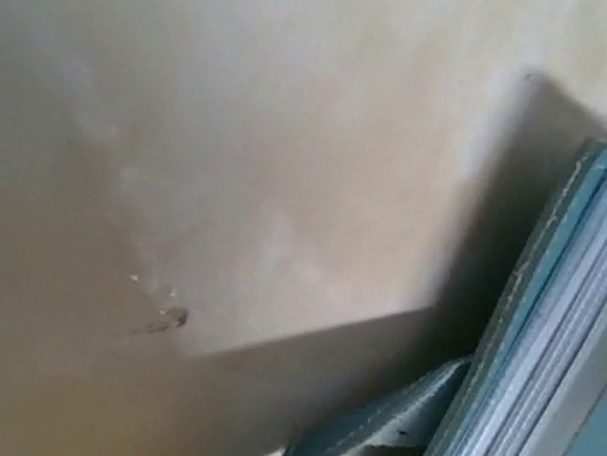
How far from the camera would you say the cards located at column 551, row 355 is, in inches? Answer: 5.3 inches.
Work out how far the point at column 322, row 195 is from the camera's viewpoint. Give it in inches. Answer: 3.6 inches.
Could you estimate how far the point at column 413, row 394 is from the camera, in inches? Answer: 4.8 inches.
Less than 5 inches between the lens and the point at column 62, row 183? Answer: Yes.
